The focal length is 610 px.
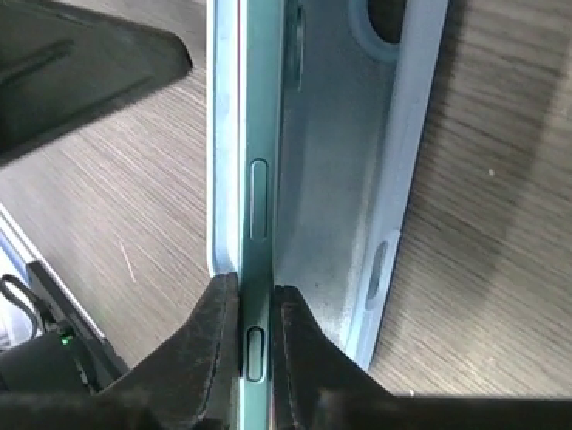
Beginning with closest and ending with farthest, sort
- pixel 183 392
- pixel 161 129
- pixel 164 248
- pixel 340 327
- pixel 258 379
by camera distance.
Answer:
pixel 183 392 → pixel 258 379 → pixel 340 327 → pixel 161 129 → pixel 164 248

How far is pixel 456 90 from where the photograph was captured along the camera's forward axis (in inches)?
5.27

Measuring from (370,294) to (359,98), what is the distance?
0.056m

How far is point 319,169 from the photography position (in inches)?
6.88

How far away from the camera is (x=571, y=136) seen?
11.7 centimetres

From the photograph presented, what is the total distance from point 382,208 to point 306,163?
3.0 cm

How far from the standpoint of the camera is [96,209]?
346 millimetres

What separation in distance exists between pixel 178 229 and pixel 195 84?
2.96 inches

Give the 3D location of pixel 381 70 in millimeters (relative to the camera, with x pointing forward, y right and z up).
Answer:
(146, 23, 35)

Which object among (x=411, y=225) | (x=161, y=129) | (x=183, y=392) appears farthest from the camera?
(x=161, y=129)

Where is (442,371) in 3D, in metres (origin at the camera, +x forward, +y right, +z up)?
(0.167, 0.043, -0.043)

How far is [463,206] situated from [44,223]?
38.1cm

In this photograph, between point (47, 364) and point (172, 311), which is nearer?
point (172, 311)

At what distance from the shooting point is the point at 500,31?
0.122 meters

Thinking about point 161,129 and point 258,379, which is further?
point 161,129

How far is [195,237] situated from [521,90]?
6.46 inches

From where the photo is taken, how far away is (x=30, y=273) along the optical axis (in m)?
0.499

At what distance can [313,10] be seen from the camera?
0.501 ft

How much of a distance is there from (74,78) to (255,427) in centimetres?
12.0

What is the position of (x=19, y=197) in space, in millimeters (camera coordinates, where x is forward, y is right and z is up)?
(487, -218, 15)

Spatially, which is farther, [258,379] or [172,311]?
[172,311]

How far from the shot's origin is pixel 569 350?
0.133m

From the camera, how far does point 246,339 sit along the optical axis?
4.79 inches
